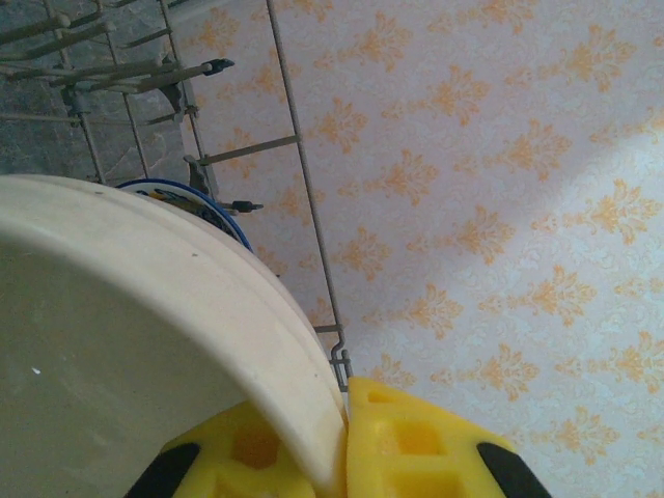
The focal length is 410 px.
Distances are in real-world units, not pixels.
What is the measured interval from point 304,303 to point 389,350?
109mm

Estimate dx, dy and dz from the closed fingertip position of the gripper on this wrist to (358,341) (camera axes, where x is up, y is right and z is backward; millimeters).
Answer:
(-73, 25, -363)

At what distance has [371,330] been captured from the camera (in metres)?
0.45

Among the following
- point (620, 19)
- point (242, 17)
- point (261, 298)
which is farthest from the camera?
point (242, 17)

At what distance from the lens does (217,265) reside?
0.06 metres

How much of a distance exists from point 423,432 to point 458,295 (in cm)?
36.8

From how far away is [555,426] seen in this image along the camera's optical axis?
0.41m

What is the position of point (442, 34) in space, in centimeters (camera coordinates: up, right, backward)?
(20.9, 10.6, -40.0)

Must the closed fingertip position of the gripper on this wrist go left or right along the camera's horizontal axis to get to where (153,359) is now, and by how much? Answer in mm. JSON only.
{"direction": "left", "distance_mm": 44}

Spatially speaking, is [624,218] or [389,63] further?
[389,63]

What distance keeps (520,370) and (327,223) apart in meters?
0.25

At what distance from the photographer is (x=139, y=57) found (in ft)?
1.25

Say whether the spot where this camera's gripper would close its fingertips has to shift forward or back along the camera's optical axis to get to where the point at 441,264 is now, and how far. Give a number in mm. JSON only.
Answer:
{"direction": "forward", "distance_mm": 329}

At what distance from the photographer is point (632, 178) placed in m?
0.37

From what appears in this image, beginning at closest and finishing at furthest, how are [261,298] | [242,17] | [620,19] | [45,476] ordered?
1. [261,298]
2. [45,476]
3. [620,19]
4. [242,17]

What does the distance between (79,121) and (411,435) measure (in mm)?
333

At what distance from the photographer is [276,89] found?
456 mm

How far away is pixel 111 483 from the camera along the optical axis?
11.1cm

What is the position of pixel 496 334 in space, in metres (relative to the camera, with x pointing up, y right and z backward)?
(-0.091, 0.164, -0.413)

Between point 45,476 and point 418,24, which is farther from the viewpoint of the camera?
point 418,24

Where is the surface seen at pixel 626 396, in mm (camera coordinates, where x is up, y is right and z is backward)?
(-145, 278, -385)

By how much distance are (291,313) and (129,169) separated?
33.4 centimetres

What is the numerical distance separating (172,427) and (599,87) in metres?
0.43

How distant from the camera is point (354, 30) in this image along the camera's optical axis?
0.42 m

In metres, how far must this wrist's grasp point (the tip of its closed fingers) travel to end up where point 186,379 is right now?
0.04

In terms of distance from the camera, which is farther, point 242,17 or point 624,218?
point 242,17

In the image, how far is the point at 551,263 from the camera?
0.39m
